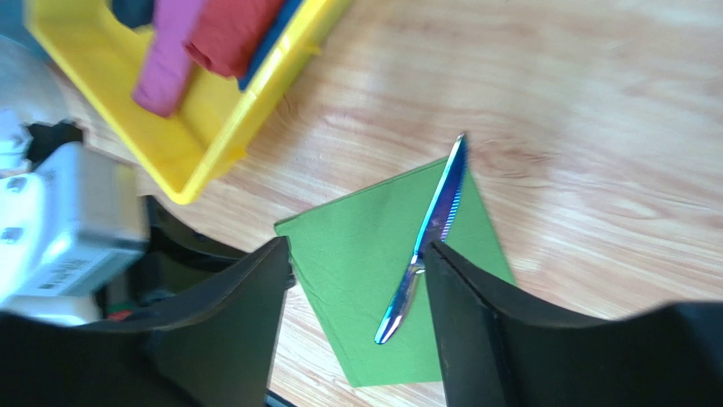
**Question:** Is the target, the iridescent knife at pixel (445, 199), left or right of where the fingers are?
**Answer:** right

**Question:** How far must the jaws travel forward to reach the level of the green napkin at pixel (352, 236)?
**Answer:** 0.110 metres

**Question:** How far in front of the end effector tip, along its axis, is the iridescent knife at pixel (445, 199)?
**Answer:** 0.106 metres

